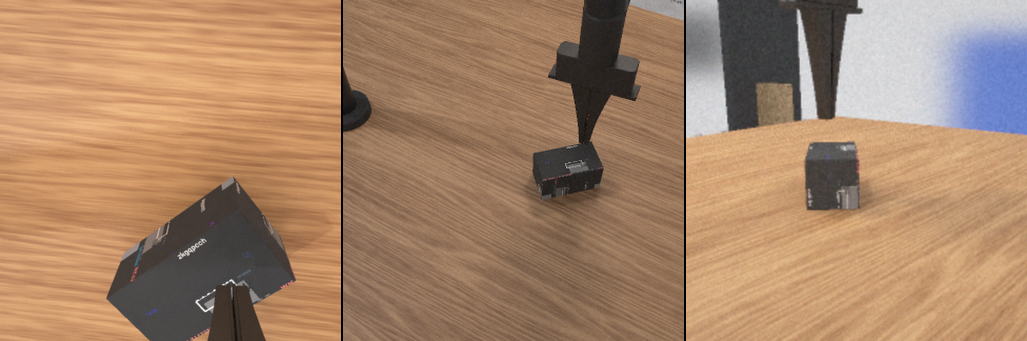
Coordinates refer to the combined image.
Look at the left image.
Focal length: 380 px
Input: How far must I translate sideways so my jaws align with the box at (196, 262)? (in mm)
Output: Left by 17 millimeters.
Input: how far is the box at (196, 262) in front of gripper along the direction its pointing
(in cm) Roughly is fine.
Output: 3 centimeters.
